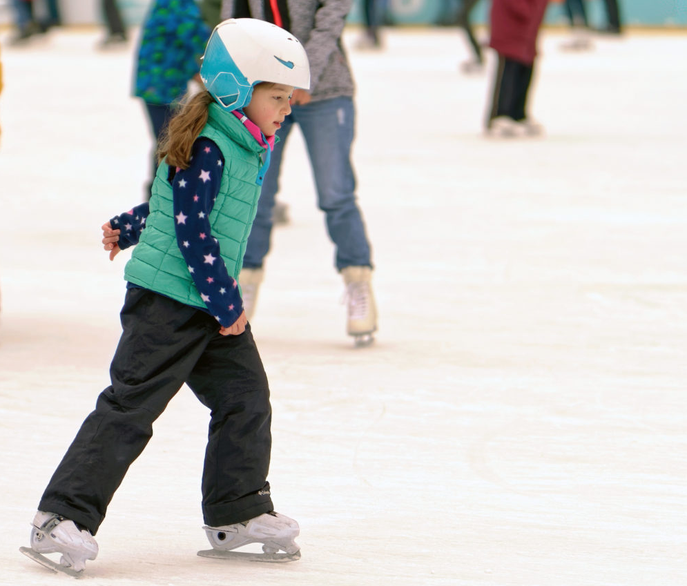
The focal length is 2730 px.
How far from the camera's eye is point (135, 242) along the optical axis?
20.9ft

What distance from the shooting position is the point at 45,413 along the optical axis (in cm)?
862

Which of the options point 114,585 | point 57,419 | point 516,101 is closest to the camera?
point 114,585

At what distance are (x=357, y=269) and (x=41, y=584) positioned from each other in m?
4.91

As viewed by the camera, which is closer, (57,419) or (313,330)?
(57,419)

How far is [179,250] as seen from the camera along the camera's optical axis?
5.96 metres

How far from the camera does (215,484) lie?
6156 millimetres

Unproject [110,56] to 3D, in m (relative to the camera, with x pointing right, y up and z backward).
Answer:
(-3.18, 3.22, -37.25)

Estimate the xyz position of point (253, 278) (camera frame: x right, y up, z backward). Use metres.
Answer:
(-0.35, 0.06, -10.60)

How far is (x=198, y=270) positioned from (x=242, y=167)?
0.34m

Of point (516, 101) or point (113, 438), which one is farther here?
point (516, 101)

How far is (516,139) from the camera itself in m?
22.6

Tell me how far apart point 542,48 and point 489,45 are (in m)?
17.9

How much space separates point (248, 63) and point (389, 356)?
4233 millimetres

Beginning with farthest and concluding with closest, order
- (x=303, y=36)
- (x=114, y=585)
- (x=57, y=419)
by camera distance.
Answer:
(x=303, y=36) → (x=57, y=419) → (x=114, y=585)

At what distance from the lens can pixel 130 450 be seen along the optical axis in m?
5.96

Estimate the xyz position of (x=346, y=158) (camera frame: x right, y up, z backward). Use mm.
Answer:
(13, 511, -10344)

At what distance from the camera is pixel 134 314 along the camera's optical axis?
6050 millimetres

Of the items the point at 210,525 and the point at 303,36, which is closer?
the point at 210,525

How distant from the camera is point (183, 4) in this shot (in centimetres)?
1363

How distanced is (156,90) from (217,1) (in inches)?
22.5

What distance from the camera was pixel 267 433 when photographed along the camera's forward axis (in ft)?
20.3

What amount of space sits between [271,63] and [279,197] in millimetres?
11401
